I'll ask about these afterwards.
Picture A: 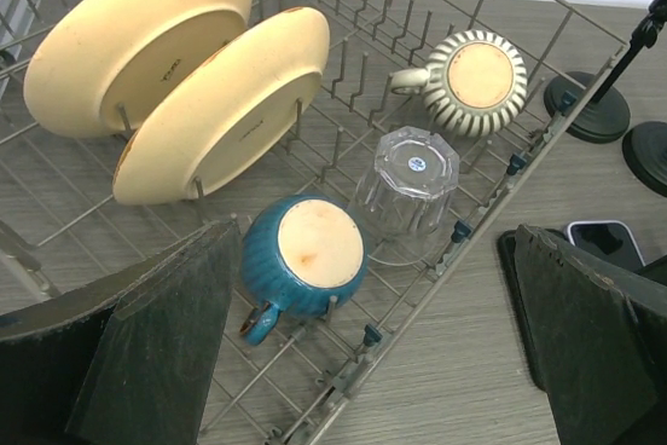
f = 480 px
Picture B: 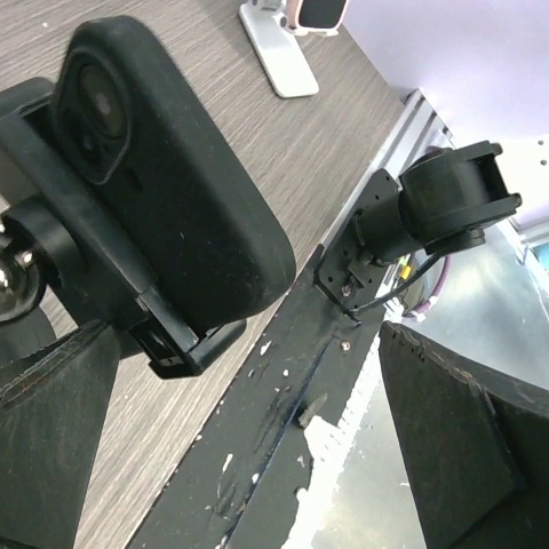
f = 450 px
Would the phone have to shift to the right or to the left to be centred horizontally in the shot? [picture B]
Right.
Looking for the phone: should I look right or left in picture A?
Right.
